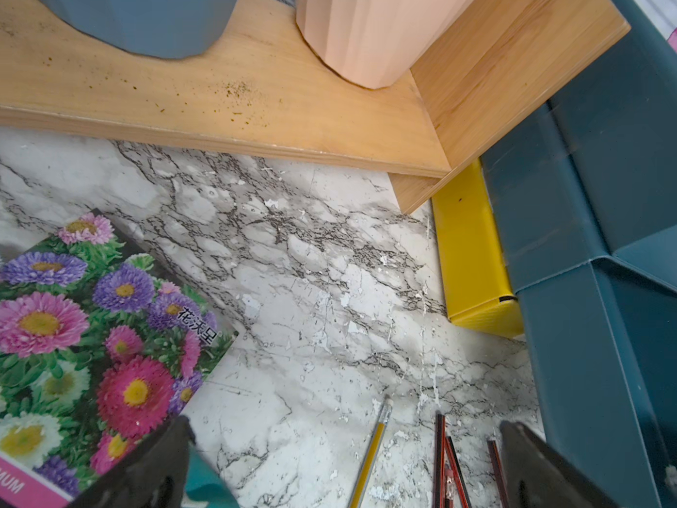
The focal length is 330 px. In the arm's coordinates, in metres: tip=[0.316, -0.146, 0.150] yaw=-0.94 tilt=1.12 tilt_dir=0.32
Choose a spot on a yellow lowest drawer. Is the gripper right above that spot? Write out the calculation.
Yellow lowest drawer: at (481, 302)
Where the gripper would land: (221, 454)
Error right in the picture ≈ 0.192 m
Error up in the picture ≈ 0.110 m
Picture right, in the arm's axes = (cos(yaw), sin(yaw)) = (cos(-0.94), sin(-0.94)) = (0.590, -0.808)
Picture up, in the arm's axes = (-sin(yaw), cos(yaw)) = (0.808, 0.590)
Move = error right × picture right + error up × picture up = 0.192 × (0.590, -0.808) + 0.110 × (0.808, 0.590) = (0.202, -0.090) m
Goal = tip + move = (0.316, -0.146) + (0.202, -0.090) = (0.518, -0.236) m
Length of the move = √(0.202² + (-0.090)²) = 0.221 m
Lined up (within 0.02 m)? 0.221 ≥ 0.02, so no
